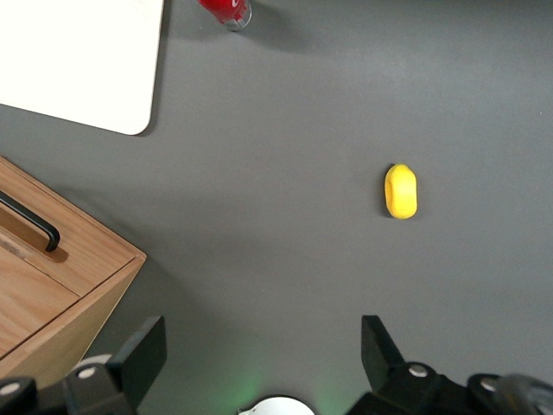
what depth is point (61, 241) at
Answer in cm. 49.5 cm
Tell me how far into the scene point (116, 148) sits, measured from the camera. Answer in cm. 55.0 cm
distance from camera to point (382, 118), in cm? 50.8 cm
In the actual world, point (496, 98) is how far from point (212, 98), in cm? 42.7 cm
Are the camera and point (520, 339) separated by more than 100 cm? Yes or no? no
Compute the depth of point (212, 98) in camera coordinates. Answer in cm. 51.7 cm
